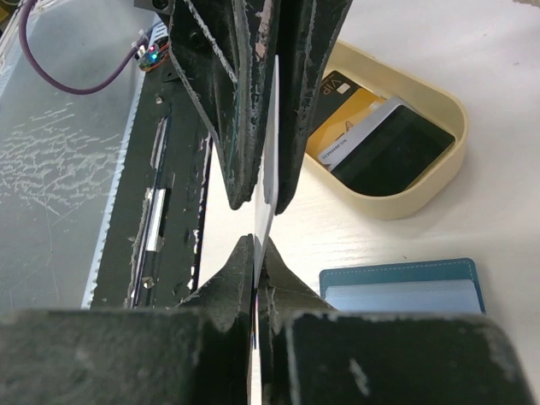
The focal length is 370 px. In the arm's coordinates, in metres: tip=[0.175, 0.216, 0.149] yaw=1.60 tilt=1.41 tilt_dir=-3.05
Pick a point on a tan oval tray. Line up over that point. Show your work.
Tan oval tray: pixel (429, 196)
Spot straight below the gripper: (331, 314)
Gap right in the image: about 0.080 m
Gap up in the image: about 0.072 m
Image right, in the arm's axes = (cos(yaw), sin(yaw)) = (cos(1.60), sin(1.60)) = (-0.029, 1.000)
Image up, in the arm's axes = (-sin(yaw), cos(yaw)) = (-1.000, -0.029)
Move = gap right * image right + gap up * image up = 0.080 * (-0.029, 1.000) + 0.072 * (-1.000, -0.029) = (-0.074, 0.078) m
Target = tip + move = (0.175, 0.216) + (-0.074, 0.078) = (0.101, 0.294) m
Distance to move = sqrt((-0.074)^2 + 0.078^2) = 0.108 m
Already lined up (within 0.02 m)? 0.108 >= 0.02, so no
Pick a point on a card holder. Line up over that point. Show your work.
Card holder: pixel (402, 273)
Spot straight below the gripper: (331, 314)
Gap right in the image: about 0.053 m
Gap up in the image: about 0.021 m
Image right, in the arm's axes = (cos(yaw), sin(yaw)) = (cos(1.60), sin(1.60)) = (-0.029, 1.000)
Image up, in the arm's axes = (-sin(yaw), cos(yaw)) = (-1.000, -0.029)
Move = gap right * image right + gap up * image up = 0.053 * (-0.029, 1.000) + 0.021 * (-1.000, -0.029) = (-0.023, 0.052) m
Target = tip + move = (0.175, 0.216) + (-0.023, 0.052) = (0.152, 0.268) m
Distance to move = sqrt((-0.023)^2 + 0.052^2) = 0.057 m
Already lined up (within 0.02 m)? 0.057 >= 0.02, so no
